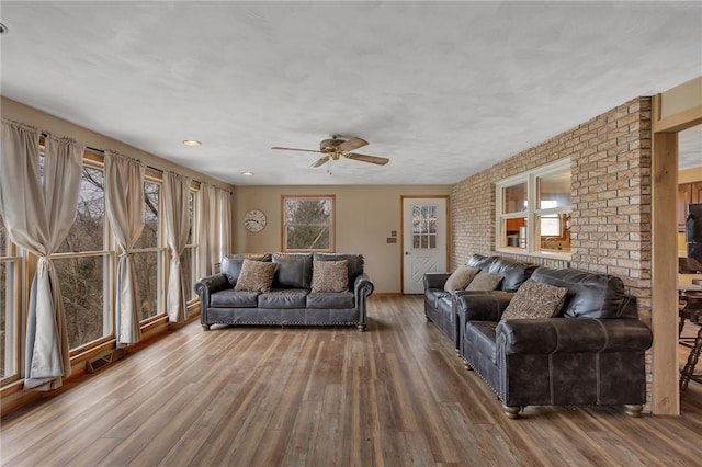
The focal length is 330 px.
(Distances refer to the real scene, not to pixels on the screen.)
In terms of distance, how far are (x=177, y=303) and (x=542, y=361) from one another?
4318mm

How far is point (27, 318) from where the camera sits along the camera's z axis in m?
2.56

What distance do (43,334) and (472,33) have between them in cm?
363

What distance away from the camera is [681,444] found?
6.68 ft

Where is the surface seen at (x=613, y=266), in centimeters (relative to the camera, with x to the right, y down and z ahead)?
(208, 27, 259)

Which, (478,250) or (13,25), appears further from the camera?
(478,250)

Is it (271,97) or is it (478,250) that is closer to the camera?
(271,97)

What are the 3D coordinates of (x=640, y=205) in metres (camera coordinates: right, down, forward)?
(2.09, -0.20, 2.36)

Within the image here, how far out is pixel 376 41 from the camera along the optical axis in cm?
170

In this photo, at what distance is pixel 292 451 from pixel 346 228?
508 centimetres

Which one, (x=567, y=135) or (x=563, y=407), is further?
(x=567, y=135)

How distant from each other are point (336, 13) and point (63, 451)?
2.90 metres

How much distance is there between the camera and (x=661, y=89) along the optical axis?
2244 mm

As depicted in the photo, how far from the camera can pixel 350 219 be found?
6.84 metres

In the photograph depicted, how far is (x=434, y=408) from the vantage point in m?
2.44

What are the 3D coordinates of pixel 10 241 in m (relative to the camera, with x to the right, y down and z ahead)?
(-2.64, 0.06, 2.53)

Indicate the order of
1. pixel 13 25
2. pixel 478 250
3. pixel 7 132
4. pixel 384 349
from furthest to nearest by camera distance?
1. pixel 478 250
2. pixel 384 349
3. pixel 7 132
4. pixel 13 25

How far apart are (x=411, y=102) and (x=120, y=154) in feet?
10.4

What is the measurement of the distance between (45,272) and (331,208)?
479 centimetres

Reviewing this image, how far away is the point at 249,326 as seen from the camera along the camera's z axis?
15.4 ft

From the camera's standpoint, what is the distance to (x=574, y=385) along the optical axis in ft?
7.64

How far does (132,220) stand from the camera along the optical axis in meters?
3.66

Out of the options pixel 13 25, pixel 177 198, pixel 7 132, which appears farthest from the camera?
pixel 177 198
